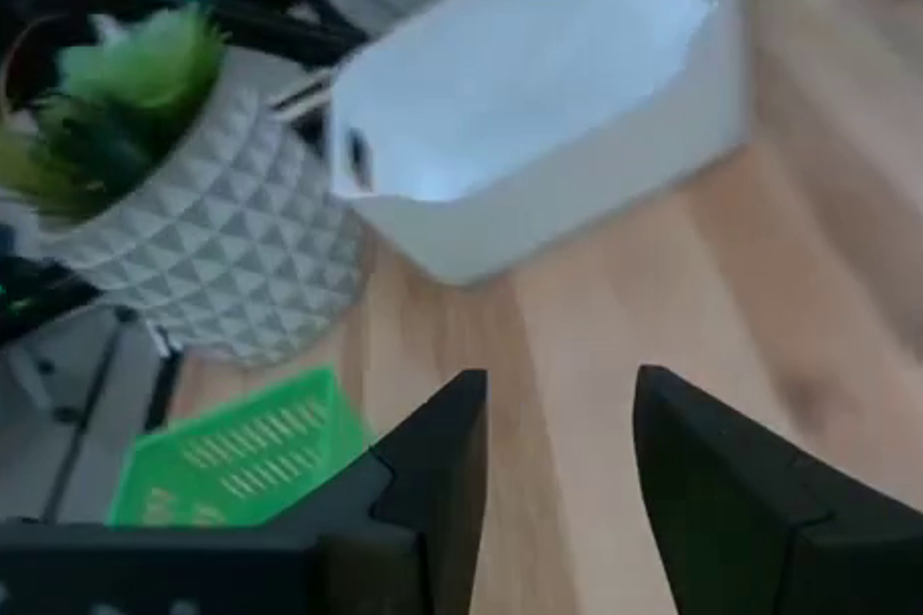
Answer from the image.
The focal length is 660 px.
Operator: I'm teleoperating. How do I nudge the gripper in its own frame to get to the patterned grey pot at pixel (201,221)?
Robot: Left by 15.7 cm; down by 3.1 cm; forward by 22.4 cm.
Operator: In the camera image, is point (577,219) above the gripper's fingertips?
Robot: Yes.
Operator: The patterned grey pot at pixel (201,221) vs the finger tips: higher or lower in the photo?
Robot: Higher.
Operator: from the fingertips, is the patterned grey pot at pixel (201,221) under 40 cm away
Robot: Yes.
